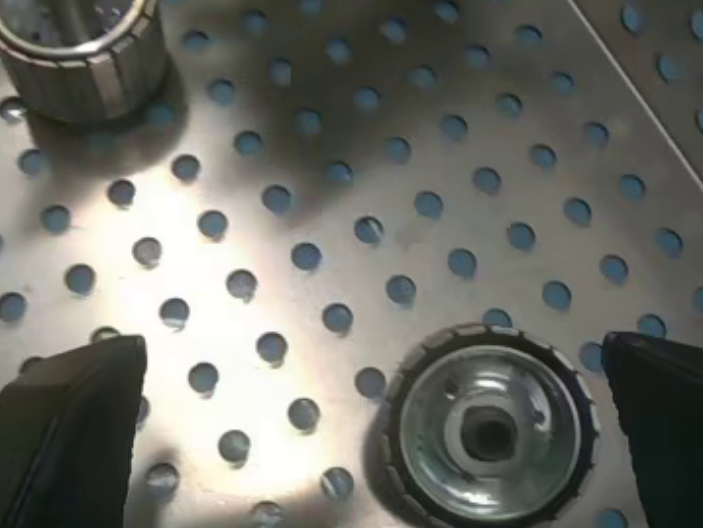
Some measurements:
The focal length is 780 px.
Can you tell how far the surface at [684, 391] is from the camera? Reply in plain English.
From the viewpoint of this photo, the surface at [684, 391] is 87 mm away.
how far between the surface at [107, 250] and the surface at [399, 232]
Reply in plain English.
The actual distance between the surface at [107, 250] and the surface at [399, 232] is close to 63 mm.
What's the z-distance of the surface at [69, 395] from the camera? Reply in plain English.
The surface at [69, 395] lies at roughly 78 mm from the camera.
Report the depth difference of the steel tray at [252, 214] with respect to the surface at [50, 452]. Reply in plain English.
The extra depth of the steel tray at [252, 214] over the surface at [50, 452] is 99 mm.
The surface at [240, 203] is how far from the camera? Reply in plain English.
The z-distance from the camera to the surface at [240, 203] is 169 mm.
